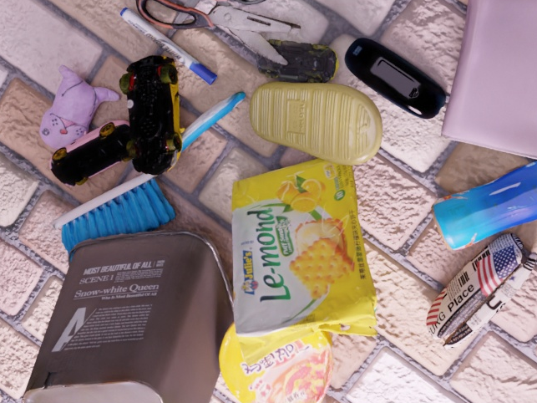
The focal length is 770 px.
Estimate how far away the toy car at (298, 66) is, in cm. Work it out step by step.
Edges: (258, 58), (337, 67)
True size ~ 9.8 cm
Size in the image = sqrt((337 - 258)**2 + (67 - 58)**2) = 80 px
Depth = focal length * true size / size in the image = 770 * 9.8 / 80 = 94.3 cm
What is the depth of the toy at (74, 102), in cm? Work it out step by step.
Edges: (86, 82), (51, 149)
True size ~ 9.8 cm
Size in the image = sqrt((86 - 51)**2 + (149 - 82)**2) = 76 px
Depth = focal length * true size / size in the image = 770 * 9.8 / 76 = 99.3 cm
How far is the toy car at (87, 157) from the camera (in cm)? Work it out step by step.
Edges: (51, 171), (130, 131)
True size ~ 11.3 cm
Size in the image = sqrt((130 - 51)**2 + (171 - 131)**2) = 89 px
Depth = focal length * true size / size in the image = 770 * 11.3 / 89 = 97.8 cm
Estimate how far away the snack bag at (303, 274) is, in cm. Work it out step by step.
Edges: (351, 167), (248, 364)
True size ~ 25.7 cm
Size in the image = sqrt((351 - 248)**2 + (364 - 167)**2) = 222 px
Depth = focal length * true size / size in the image = 770 * 25.7 / 222 = 89.1 cm
